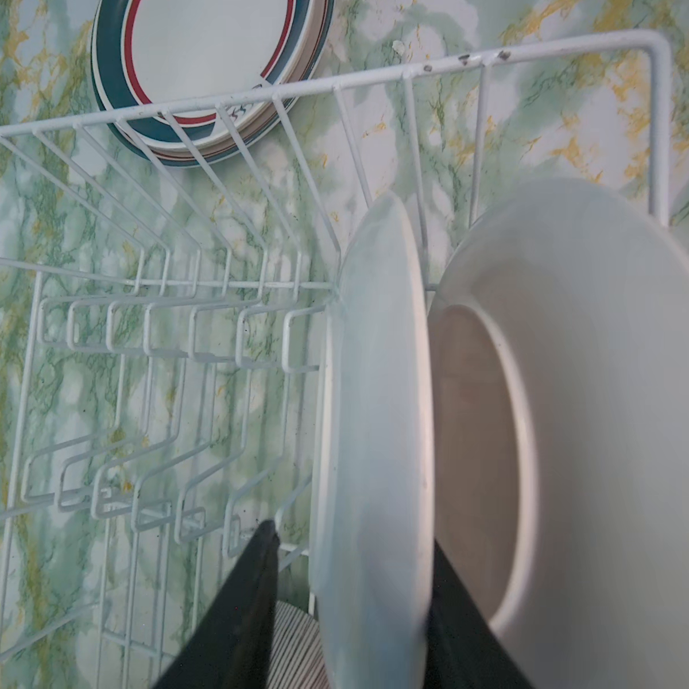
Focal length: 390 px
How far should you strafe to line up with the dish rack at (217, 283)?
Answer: 85 mm to the left
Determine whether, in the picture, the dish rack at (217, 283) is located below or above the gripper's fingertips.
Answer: above
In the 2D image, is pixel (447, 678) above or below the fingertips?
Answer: below
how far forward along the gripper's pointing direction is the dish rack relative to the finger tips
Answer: 203 mm
